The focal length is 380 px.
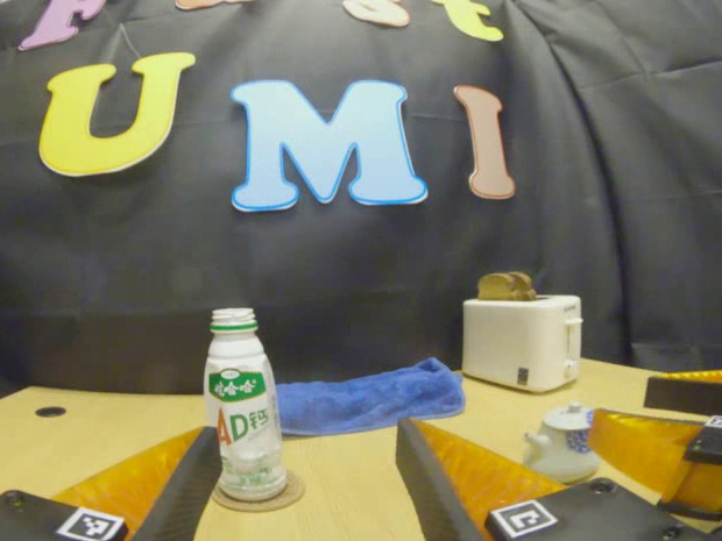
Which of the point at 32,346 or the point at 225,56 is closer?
the point at 32,346

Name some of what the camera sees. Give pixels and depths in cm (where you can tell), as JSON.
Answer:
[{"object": "round coaster", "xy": [257, 497], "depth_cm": 27.6}, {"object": "white water bottle", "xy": [246, 400]}]

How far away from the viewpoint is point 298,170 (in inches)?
26.30

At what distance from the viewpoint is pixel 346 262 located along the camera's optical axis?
0.685 metres

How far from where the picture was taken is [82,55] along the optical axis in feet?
1.788

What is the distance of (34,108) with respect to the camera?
510 millimetres

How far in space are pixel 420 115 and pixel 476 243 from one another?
0.342 metres

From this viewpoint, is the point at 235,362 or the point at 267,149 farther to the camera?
the point at 267,149

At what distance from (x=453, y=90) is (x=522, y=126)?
21.7 centimetres

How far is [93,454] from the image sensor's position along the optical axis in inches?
12.88

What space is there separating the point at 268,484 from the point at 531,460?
0.251 m

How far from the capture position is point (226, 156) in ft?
2.078

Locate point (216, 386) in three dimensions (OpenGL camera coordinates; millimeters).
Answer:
(-117, -111, -277)

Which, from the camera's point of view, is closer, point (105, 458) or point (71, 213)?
point (105, 458)

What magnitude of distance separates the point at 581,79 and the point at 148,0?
4.129ft

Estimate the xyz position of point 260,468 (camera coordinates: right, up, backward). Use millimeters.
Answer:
(-82, -202, -279)

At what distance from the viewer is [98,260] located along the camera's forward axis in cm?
55.5

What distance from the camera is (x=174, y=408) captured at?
53.2cm
